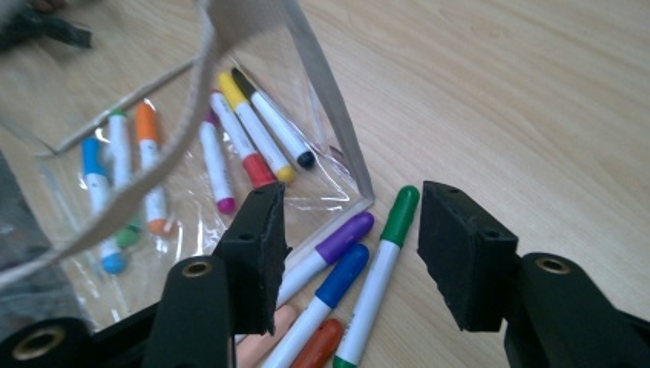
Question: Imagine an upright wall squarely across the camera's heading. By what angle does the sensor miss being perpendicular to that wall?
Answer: 26°

